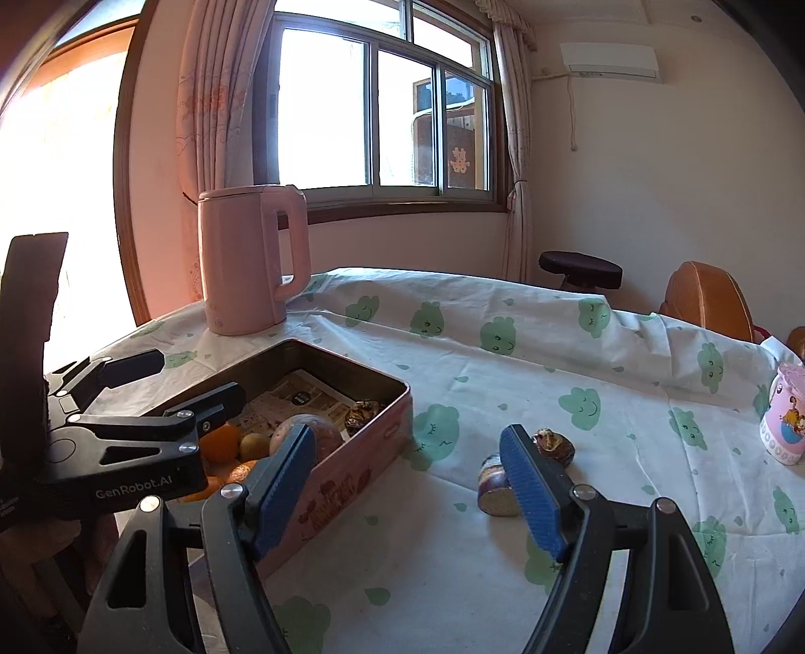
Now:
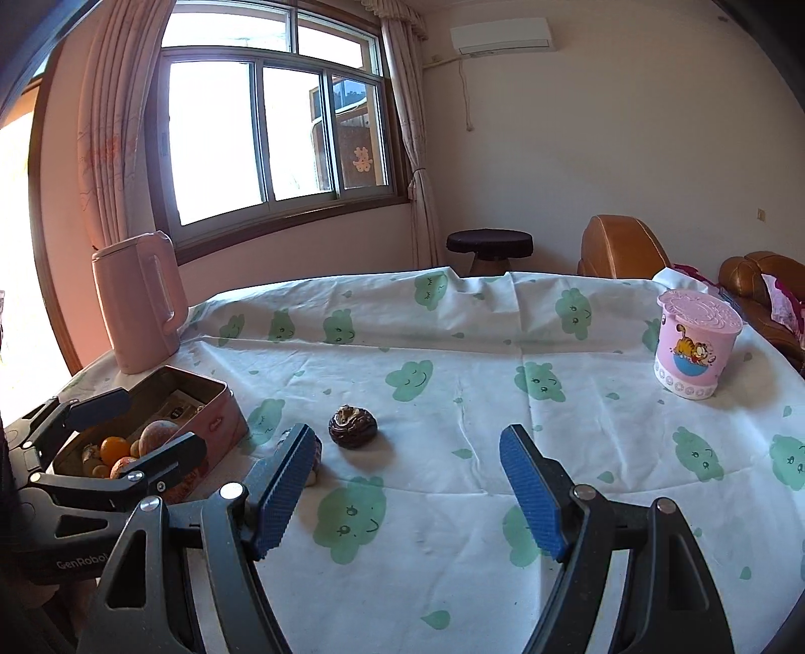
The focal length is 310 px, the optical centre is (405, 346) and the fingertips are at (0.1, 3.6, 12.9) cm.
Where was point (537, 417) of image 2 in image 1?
[692, 462]
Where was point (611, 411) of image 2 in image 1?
[738, 465]
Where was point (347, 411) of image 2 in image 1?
[550, 436]
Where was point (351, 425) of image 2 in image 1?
[559, 452]
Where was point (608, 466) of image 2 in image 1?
[738, 512]
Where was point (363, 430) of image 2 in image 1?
[567, 458]
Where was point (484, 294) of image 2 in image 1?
[642, 332]
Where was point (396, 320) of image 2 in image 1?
[562, 341]
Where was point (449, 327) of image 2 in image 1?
[613, 360]
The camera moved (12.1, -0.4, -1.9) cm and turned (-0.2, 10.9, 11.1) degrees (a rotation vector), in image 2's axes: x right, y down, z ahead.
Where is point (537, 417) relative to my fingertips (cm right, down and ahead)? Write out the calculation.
Match in image 1: (692, 462)
Lens distortion: too large to triangulate
Depth by eye ~ 22.9 cm
Right of the camera ~ 10.6 cm
Down from the camera ~ 5.7 cm
Offset = (right, down, depth) - fingertips = (10.6, 5.7, 22.9) - (0.1, 3.6, 12.9) = (10.5, 2.1, 10.0) cm
Between the fingers? no
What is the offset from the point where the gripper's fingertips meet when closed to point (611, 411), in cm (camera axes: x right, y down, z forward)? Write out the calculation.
Match in image 1: (738, 465)
Lens distortion: too large to triangulate
Depth by eye ~ 22.0 cm
Right of the camera ~ 17.7 cm
Down from the camera ~ 5.6 cm
Offset = (right, down, depth) - fingertips = (17.7, 5.6, 22.0) - (0.1, 3.6, 12.9) = (17.6, 2.0, 9.1) cm
Between the fingers? no
